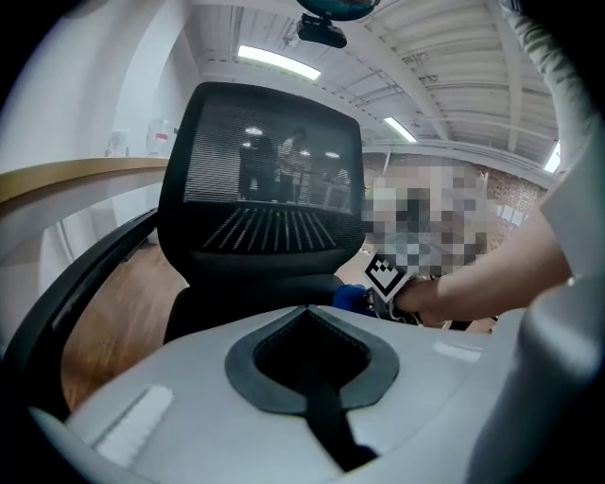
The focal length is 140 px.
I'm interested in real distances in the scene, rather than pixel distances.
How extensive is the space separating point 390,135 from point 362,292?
5.443 meters

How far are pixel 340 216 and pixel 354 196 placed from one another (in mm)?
70

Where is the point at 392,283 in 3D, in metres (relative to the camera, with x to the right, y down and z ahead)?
(0.116, 0.059, 0.161)

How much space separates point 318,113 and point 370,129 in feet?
15.508

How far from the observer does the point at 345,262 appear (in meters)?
0.439

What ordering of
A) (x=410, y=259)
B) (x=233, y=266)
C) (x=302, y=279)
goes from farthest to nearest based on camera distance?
(x=302, y=279)
(x=233, y=266)
(x=410, y=259)

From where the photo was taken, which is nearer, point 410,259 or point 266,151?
point 410,259

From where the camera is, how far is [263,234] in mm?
314

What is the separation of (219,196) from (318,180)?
22.8cm

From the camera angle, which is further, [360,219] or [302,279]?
[302,279]

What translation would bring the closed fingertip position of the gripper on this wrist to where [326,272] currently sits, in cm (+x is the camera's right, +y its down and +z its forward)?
(7.1, 6.4, 35.4)

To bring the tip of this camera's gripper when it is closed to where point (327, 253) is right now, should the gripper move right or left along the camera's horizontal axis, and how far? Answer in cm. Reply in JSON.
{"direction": "right", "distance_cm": 6.1}

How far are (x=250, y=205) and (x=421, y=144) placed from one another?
5220mm

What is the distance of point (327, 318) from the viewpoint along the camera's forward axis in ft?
0.280

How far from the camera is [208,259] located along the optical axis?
0.896 ft

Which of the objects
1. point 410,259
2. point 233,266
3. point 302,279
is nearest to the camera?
point 410,259

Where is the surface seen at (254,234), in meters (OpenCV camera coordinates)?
(-0.106, -0.006, 0.305)

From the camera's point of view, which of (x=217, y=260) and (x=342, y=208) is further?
(x=342, y=208)

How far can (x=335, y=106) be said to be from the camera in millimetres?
2724

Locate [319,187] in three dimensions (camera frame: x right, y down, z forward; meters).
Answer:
(0.040, -0.124, 0.341)

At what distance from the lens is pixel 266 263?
1.150 feet

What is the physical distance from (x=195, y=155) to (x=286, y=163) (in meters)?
0.197

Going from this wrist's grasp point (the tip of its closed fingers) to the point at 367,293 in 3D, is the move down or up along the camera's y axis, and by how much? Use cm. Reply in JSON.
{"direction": "down", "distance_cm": 4.3}

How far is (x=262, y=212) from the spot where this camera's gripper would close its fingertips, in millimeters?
240

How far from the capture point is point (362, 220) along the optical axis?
0.375m

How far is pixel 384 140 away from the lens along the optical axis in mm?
3896

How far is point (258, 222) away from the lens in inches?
11.87
